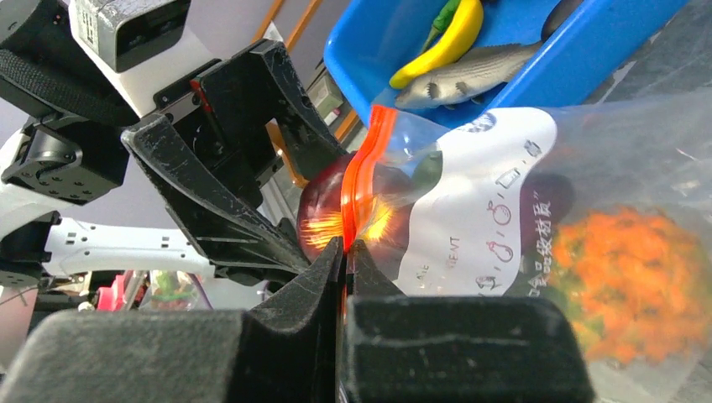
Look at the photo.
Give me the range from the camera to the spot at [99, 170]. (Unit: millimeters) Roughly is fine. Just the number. 273
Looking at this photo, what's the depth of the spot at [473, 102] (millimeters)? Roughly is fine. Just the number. 441
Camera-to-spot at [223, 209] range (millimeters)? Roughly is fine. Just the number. 196
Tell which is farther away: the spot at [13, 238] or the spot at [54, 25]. spot at [13, 238]
